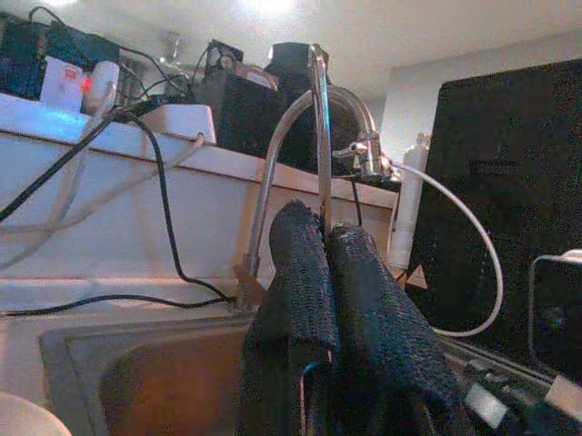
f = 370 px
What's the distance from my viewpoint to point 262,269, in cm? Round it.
66 centimeters

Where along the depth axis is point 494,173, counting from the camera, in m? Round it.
0.61 meters

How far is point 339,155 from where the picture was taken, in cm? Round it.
43 centimeters

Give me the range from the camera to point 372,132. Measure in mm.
426 millimeters

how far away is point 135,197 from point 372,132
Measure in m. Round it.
0.31 meters

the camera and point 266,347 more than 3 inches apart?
Nope

